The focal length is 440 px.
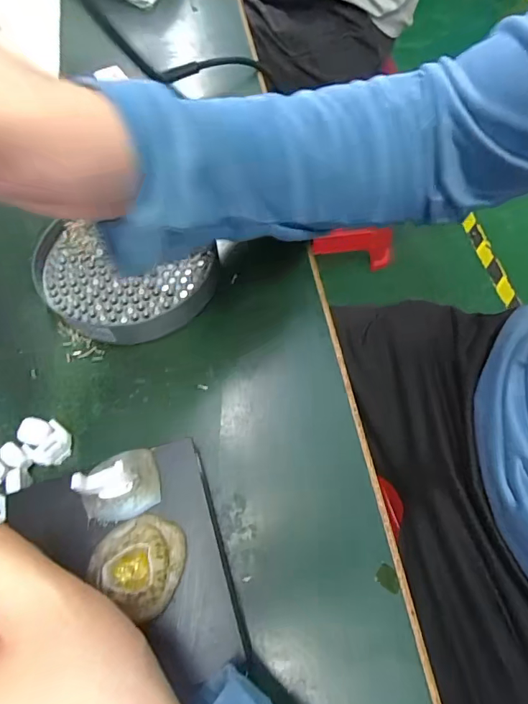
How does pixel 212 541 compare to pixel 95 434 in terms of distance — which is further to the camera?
pixel 95 434

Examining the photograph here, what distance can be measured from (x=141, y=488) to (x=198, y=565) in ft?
0.146

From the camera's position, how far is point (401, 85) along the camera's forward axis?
0.925ft

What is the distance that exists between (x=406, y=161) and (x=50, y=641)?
291 millimetres

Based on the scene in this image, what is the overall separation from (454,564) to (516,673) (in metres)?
0.085

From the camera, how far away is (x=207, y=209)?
8.52 inches

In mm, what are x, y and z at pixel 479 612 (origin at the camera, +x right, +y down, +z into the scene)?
(180, 218, 351)

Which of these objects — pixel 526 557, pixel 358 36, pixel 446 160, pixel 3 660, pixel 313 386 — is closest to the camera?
pixel 3 660

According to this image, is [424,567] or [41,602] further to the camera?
[424,567]

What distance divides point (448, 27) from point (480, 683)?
264.5cm

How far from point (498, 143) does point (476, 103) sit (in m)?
0.027

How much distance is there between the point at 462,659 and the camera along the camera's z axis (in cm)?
33.0

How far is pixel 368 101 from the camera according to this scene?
0.884 ft

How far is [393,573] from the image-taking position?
0.212 metres

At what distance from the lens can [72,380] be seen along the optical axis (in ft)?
0.888

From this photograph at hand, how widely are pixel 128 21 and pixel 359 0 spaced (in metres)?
0.431

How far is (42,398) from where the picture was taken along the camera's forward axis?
26.6 cm

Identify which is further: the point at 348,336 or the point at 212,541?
the point at 348,336

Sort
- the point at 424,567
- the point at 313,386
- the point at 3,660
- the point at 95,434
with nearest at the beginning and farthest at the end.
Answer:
the point at 3,660 → the point at 95,434 → the point at 424,567 → the point at 313,386

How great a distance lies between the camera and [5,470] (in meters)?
0.237

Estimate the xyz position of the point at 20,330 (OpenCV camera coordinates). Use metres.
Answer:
(-0.152, -0.013, 0.286)

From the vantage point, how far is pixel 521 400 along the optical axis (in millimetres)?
347

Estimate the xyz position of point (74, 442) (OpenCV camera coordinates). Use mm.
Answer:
(-104, 51, 249)
